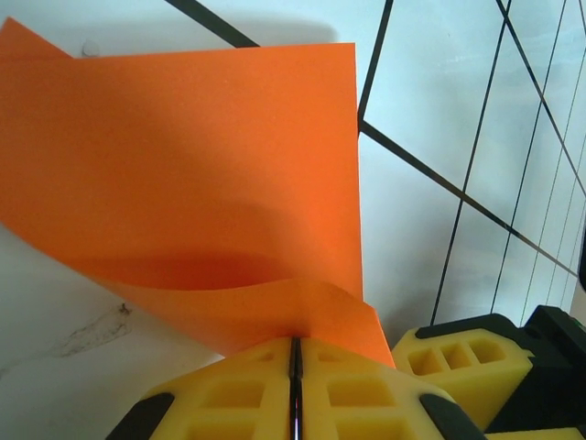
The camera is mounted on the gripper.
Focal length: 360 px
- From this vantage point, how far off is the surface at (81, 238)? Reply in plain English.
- The surface at (81, 238) has a depth from the camera of 3 inches.
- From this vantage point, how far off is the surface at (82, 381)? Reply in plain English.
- The surface at (82, 381) has a depth from the camera of 3 inches.
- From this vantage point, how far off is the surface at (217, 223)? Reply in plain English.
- The surface at (217, 223) has a depth from the camera of 3 inches.
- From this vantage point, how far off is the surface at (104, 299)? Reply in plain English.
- The surface at (104, 299) has a depth from the camera of 3 inches.
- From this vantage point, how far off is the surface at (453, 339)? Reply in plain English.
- The surface at (453, 339) has a depth from the camera of 5 inches.
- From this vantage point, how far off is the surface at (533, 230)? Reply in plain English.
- The surface at (533, 230) has a depth from the camera of 12 inches.
